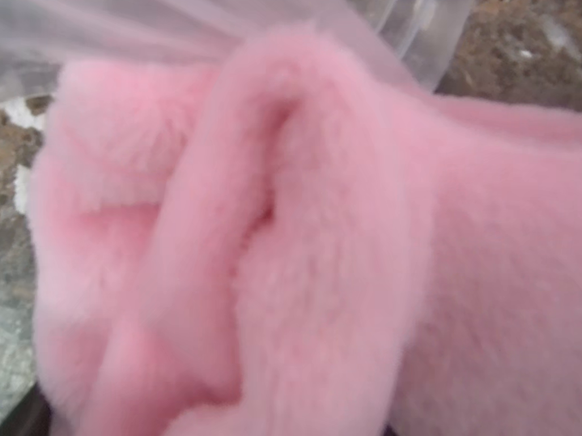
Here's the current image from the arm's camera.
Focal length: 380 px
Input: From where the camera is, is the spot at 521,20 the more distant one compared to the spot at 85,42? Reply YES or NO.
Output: YES
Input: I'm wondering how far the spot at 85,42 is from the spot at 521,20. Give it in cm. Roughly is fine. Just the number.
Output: 13
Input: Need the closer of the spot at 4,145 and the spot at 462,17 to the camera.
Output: spot at 4,145
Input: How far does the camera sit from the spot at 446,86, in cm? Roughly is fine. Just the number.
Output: 12
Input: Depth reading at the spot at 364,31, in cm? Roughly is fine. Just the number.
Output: 11
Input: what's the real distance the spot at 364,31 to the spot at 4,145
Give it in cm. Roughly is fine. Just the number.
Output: 10
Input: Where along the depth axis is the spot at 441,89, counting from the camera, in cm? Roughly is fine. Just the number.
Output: 12
